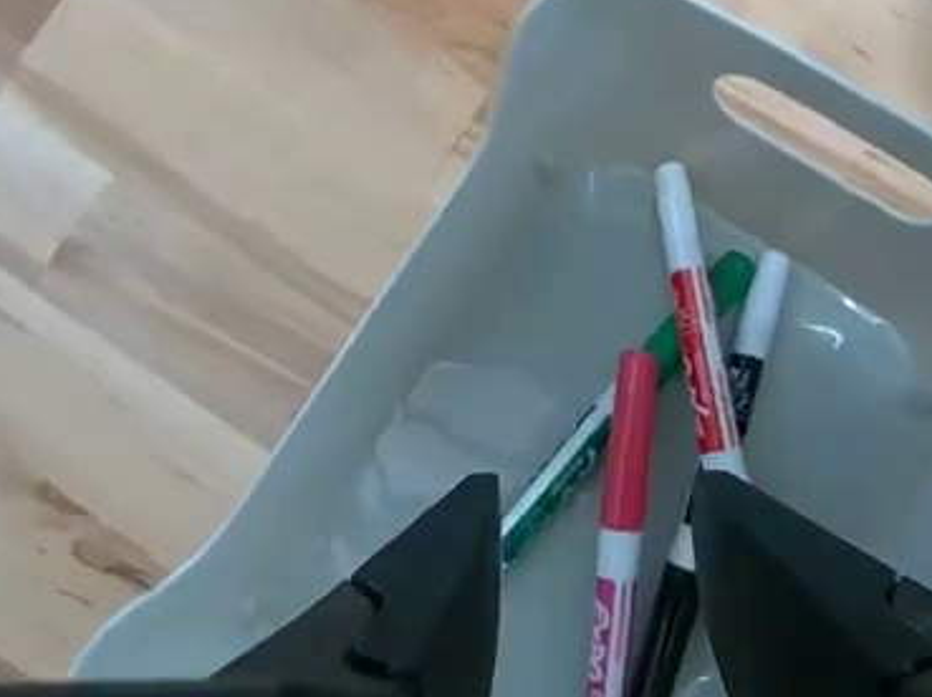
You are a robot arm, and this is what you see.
From the camera's view, is the pink marker @ x=640, y=367 to the left of my hand? Answer: no
Measured from the camera's view, what's the offset of the pink marker @ x=640, y=367 from the fat green marker @ x=577, y=455 in left/right, up/down and forward/back? Answer: right 1.6 centimeters, up 2.4 centimeters and back 0.6 centimeters
